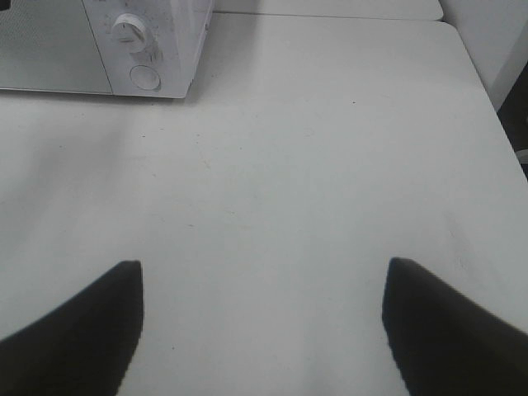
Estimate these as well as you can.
How wide do my fingers need to spread to hold the round button?
[A] 10 mm [B] 35 mm [C] 19 mm
Answer: [B] 35 mm
Say the depth of the round button.
[A] 189 mm [B] 499 mm [C] 810 mm [D] 307 mm
Answer: [B] 499 mm
Guess how far the microwave is from the lens.
[A] 470 mm [B] 922 mm
Answer: [A] 470 mm
